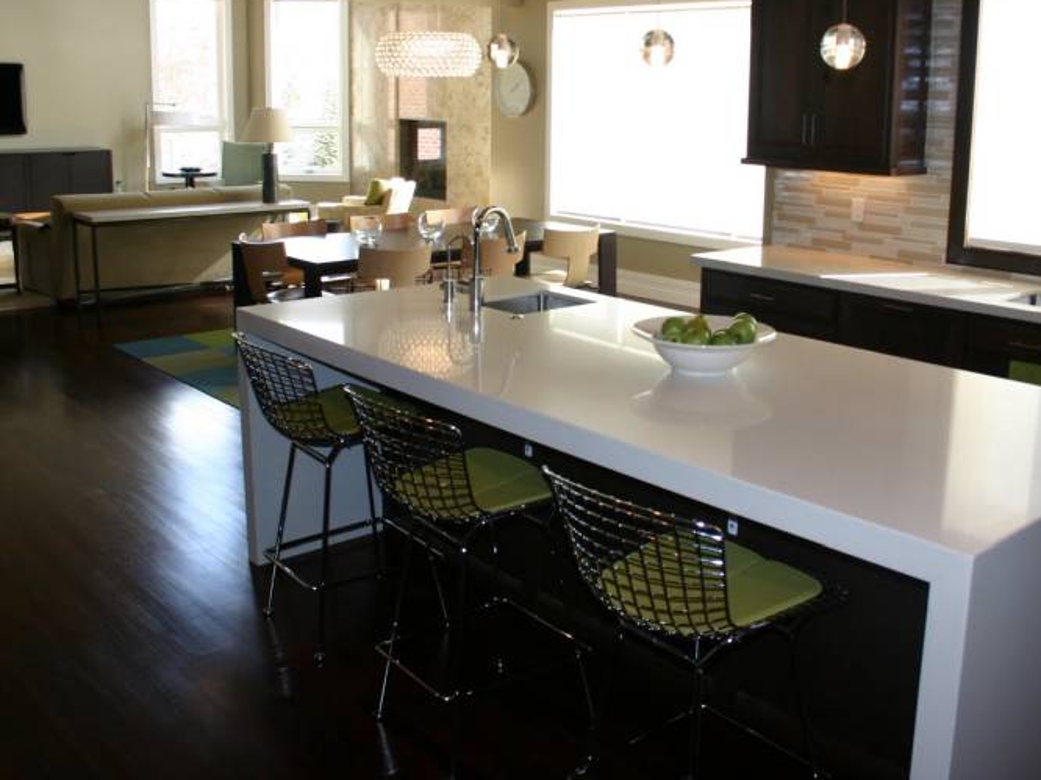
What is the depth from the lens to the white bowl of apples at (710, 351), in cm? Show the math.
Opposite edges: (632, 331), (776, 333)
Actual size parallel to the image plane: about 39.9 cm
Apparent size = sqrt((776 - 632)^2 + (333 - 331)^2) = 144 px
Focal length: about 1140 px
Depth = focal length * actual size / apparent size = 1140 * 39.9 / 144 = 315.9 cm
